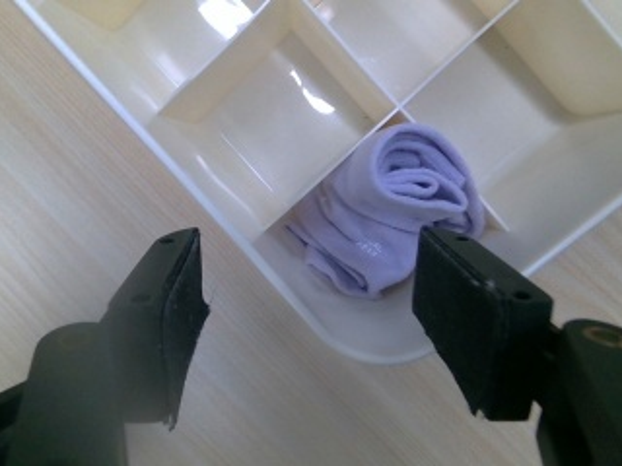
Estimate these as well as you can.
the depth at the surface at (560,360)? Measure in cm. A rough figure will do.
7 cm
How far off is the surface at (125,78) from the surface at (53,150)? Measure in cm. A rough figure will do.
8 cm
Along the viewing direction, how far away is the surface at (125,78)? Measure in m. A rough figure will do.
0.14 m
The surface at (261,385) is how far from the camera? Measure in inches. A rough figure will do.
8 in
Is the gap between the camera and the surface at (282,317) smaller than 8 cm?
No
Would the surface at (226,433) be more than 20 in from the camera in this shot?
No
